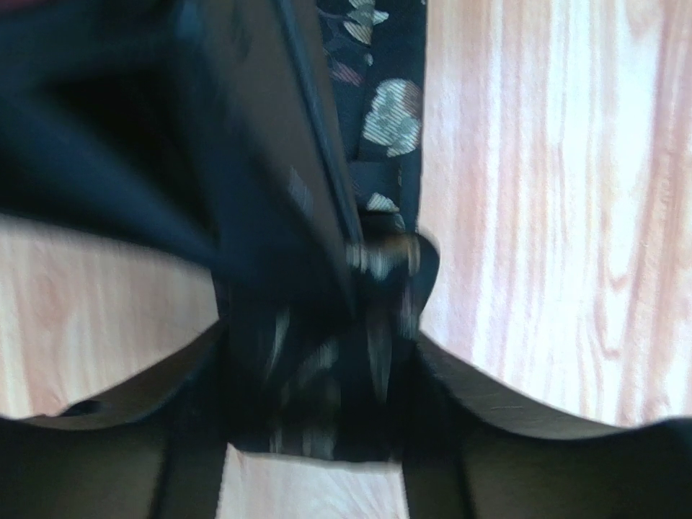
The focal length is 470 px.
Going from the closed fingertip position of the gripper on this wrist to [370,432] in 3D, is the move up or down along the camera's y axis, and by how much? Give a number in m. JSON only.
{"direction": "down", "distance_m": 0.022}

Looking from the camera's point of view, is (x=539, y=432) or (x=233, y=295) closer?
(x=539, y=432)

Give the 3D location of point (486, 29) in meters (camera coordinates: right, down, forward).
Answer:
(0.041, -0.068, 0.141)

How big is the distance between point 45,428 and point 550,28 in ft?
0.517

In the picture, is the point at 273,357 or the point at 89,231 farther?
the point at 273,357

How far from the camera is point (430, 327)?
15.6 cm

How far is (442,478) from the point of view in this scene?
0.089 meters

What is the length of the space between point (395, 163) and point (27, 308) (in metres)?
0.129

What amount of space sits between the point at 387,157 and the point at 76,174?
0.278ft

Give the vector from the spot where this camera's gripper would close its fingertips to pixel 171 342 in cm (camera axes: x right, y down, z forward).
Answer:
(-4.9, 0.7, 0.5)

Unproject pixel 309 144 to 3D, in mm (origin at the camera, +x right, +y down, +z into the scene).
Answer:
(-6, -19, 78)

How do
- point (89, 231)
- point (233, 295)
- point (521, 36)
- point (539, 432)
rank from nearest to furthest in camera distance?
point (539, 432) → point (89, 231) → point (233, 295) → point (521, 36)

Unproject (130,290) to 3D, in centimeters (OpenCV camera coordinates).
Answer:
(-7.1, 1.0, 15.0)

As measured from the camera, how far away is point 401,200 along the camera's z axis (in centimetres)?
13.8

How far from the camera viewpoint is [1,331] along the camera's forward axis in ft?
0.493

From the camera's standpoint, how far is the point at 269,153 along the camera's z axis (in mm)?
62

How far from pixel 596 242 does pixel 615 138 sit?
3.2 cm

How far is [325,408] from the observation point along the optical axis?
113 millimetres

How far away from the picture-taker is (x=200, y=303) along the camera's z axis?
0.151 meters

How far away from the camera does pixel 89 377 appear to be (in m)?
0.154

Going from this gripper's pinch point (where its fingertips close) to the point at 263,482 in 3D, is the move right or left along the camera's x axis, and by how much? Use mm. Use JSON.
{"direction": "left", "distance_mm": 20}

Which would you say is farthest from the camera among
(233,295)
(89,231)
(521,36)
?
(521,36)

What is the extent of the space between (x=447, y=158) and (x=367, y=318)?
0.063 meters

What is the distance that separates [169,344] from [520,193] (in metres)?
0.124

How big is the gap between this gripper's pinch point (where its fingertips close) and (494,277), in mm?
60

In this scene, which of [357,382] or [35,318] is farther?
[35,318]

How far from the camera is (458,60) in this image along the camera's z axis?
0.466ft
